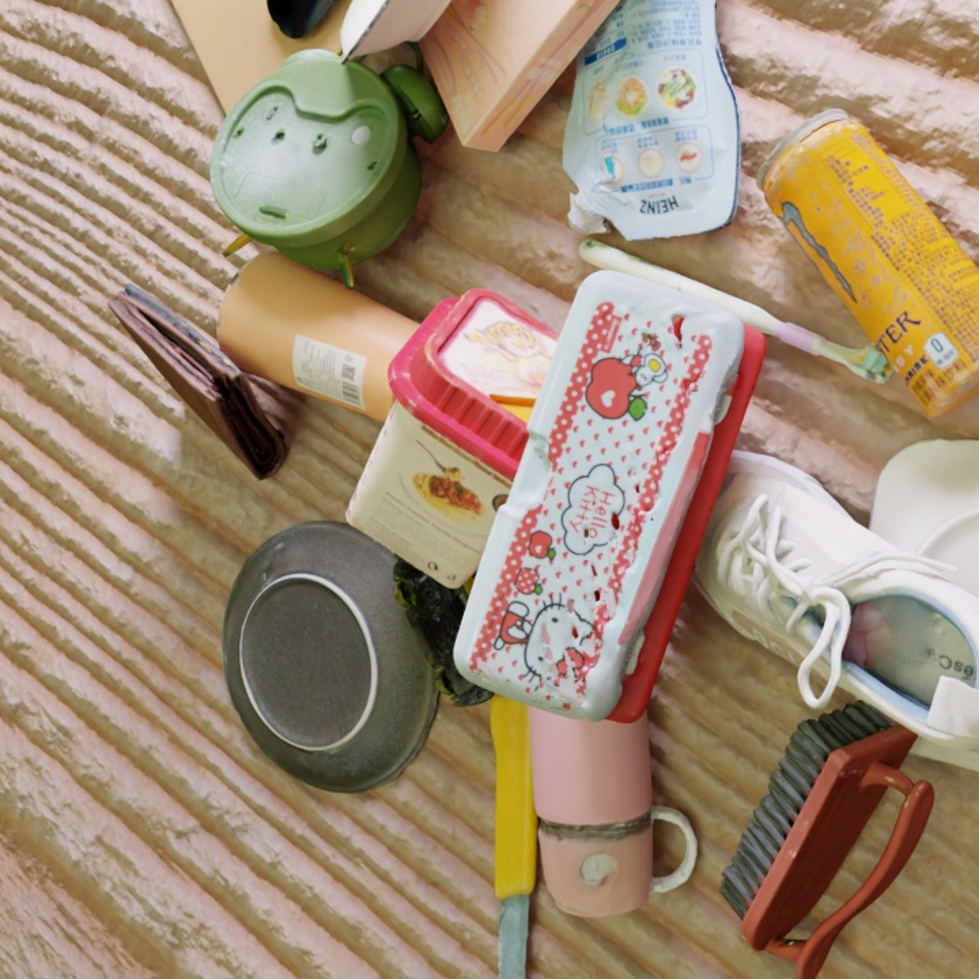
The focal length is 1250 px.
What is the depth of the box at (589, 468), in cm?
58.6
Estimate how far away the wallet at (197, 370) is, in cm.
77.7
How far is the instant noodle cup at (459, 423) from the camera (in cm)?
67.3
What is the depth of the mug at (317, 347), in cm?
74.3
